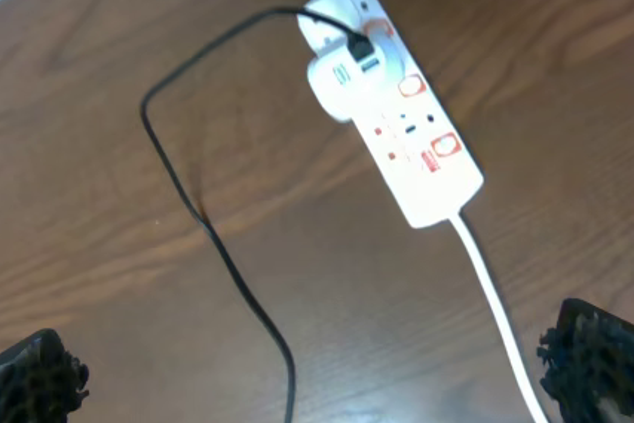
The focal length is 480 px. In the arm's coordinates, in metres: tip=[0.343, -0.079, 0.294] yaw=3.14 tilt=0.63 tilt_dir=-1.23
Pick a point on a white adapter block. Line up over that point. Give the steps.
White adapter block: at (432, 174)
Going straight down, the gripper lands at: (383, 281)
Error right in the picture ~ 0.040 m
Error up in the picture ~ 0.081 m
Picture right, in the arm's axes = (cos(yaw), sin(yaw)) = (cos(3.14), sin(3.14)) = (-1.000, 0.002)
Picture up, in the arm's axes = (-sin(yaw), cos(yaw)) = (-0.002, -1.000)
Move = error right * picture right + error up * picture up = 0.040 * (-1.000, 0.002) + 0.081 * (-0.002, -1.000) = (-0.040, -0.081) m
Target = tip + move = (0.343, -0.079) + (-0.040, -0.081) = (0.303, -0.160) m
Length of the move = sqrt((-0.040)**2 + (-0.081)**2) = 0.090 m
Lined up already (within 0.02 m)? 0.090 >= 0.02, so no
